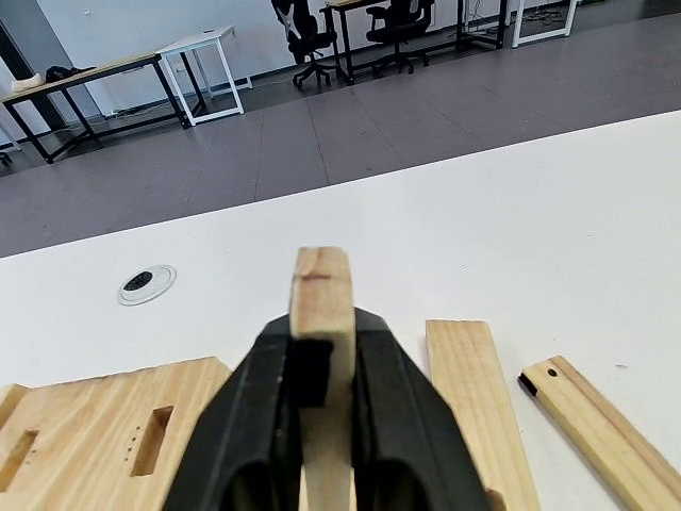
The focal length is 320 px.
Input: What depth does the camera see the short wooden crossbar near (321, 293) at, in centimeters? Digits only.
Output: 6.9
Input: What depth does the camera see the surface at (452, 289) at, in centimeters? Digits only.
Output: 26.6
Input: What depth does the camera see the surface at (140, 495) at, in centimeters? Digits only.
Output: 16.1
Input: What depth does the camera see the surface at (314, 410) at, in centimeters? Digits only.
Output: 7.1
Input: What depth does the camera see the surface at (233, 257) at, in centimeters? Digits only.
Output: 35.9
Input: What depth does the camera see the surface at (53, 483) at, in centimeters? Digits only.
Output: 17.2
